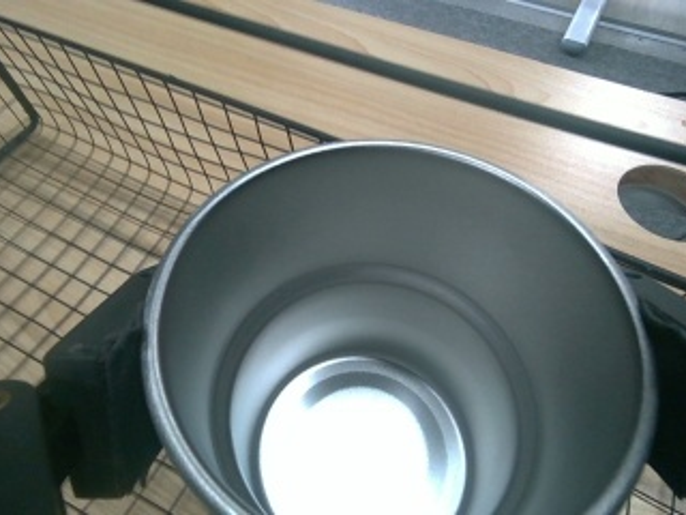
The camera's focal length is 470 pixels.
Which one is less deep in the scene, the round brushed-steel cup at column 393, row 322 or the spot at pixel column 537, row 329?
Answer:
the spot at pixel column 537, row 329
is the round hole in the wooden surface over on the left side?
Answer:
no, it's on the right
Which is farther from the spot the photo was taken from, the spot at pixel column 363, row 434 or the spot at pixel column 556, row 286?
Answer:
the spot at pixel column 363, row 434
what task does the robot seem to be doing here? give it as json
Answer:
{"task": "holding a metal cup over a wire basket, maybe picking it up or putting it down"}
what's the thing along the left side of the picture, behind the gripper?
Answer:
it's a dark wire mesh basket.
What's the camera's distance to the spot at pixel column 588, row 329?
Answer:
approximately 8.5 cm
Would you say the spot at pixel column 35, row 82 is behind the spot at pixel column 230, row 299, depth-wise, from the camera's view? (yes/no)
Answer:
yes
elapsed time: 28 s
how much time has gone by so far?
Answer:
28 seconds
